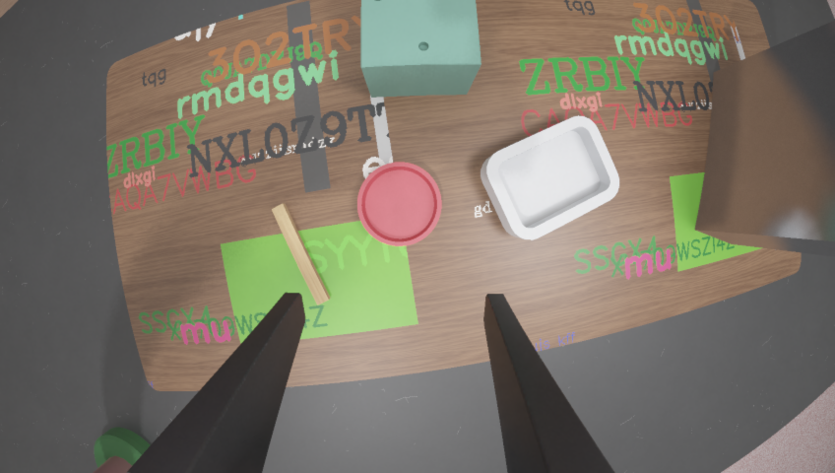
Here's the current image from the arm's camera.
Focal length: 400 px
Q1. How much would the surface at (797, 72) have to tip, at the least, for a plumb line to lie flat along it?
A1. 0 deg

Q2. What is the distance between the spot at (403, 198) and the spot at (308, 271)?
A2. 3 inches

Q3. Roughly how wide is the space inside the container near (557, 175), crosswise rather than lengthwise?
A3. 2 inches

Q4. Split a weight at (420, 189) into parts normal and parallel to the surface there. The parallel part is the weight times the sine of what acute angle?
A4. 0 deg

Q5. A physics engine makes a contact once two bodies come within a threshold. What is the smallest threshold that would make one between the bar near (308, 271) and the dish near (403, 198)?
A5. 2 inches

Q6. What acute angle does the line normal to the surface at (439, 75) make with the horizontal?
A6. 0 deg

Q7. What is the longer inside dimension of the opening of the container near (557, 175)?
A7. 3 inches

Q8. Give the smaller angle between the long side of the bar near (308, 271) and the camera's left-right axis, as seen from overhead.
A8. 64 deg

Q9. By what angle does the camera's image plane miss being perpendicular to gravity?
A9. 3 deg

